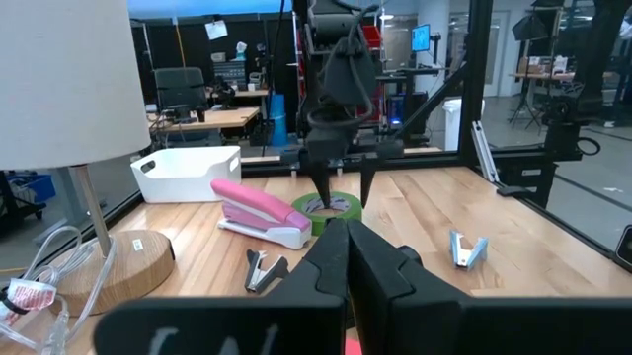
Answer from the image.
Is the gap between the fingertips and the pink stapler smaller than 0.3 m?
Nope.
